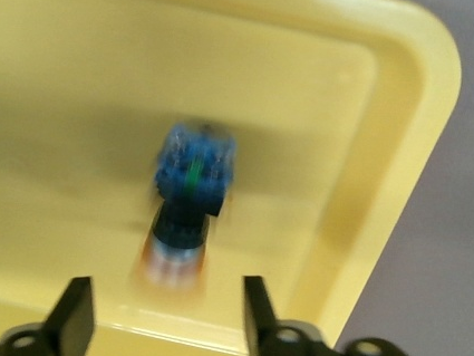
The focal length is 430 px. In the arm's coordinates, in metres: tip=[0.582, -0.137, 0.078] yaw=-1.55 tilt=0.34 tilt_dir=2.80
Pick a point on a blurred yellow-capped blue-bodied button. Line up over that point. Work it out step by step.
Blurred yellow-capped blue-bodied button: pixel (190, 194)
Spot straight below the gripper: (183, 224)
Error right in the image: about 0.003 m
Error up in the image: about 0.015 m
Image right, in the arm's axes = (cos(yaw), sin(yaw)) = (cos(-1.55), sin(-1.55)) = (0.021, -1.000)
Image up, in the arm's axes = (-sin(yaw), cos(yaw)) = (1.000, 0.021)
Move = error right * image right + error up * image up = 0.003 * (0.021, -1.000) + 0.015 * (1.000, 0.021) = (0.015, -0.003) m
Target = tip + move = (0.582, -0.137) + (0.015, -0.003) = (0.597, -0.140) m
Length of the move = sqrt(0.015^2 + (-0.003)^2) = 0.015 m
Lined up already (within 0.02 m)? 0.015 < 0.02, so yes
